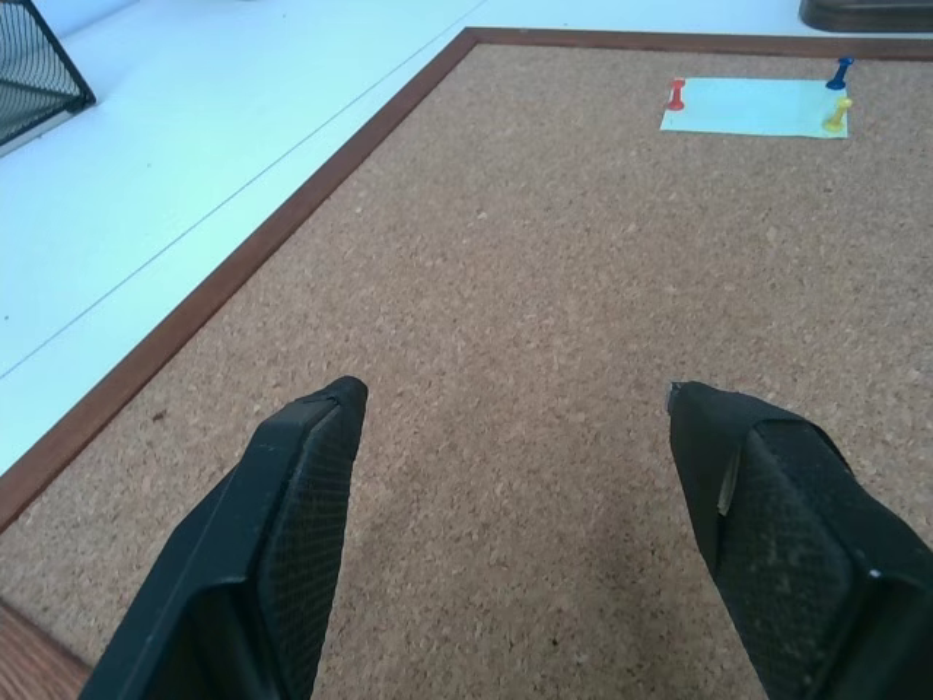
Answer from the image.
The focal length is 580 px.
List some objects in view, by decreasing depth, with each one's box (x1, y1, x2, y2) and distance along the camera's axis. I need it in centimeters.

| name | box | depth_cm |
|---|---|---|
| black mesh basket | [0, 0, 95, 153] | 39.7 |
| red push pin | [666, 79, 685, 111] | 27.9 |
| light blue paper | [660, 77, 847, 139] | 26.5 |
| yellow push pin | [824, 98, 853, 133] | 24.5 |
| cork board | [0, 45, 933, 697] | 21.5 |

